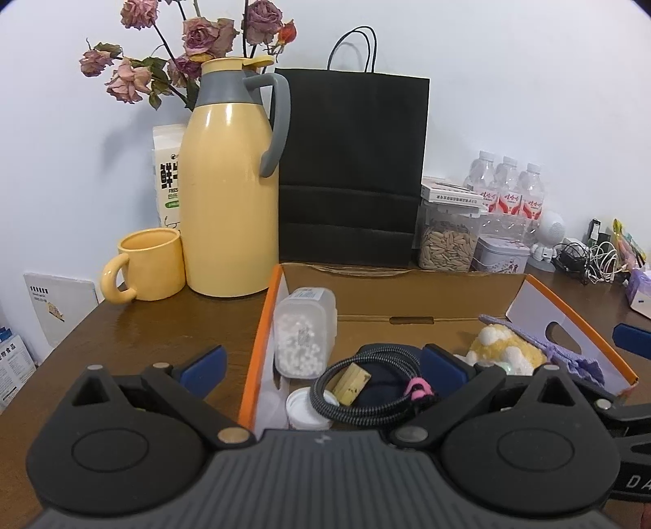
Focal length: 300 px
**Say the depth of the black paper bag @ (352, 167). Roughly is fine. Say it as you would aloud.**
eighteen inches

**Which has the larger depth value, the yellow plush @ (505, 352) or the yellow thermos @ (228, 187)?**
the yellow thermos

**what's the real distance point (348, 239) to the open cardboard box @ (407, 295)
Roughly is fine. Say it as you would aloud.**
seven inches

**Checking: how far is the yellow plush @ (505, 352) from the yellow mug @ (149, 265)? Roughly is fine. Say it as you would aloud.**
sixteen inches

**Tell me the distance from the camera to the tin @ (503, 254). Roughly is fine. Say it as you would aloud.**
nineteen inches

**how far away is the seed jar @ (448, 240) from the yellow thermos @ (228, 187)
Roughly is fine. Say it as you would aloud.**
fourteen inches

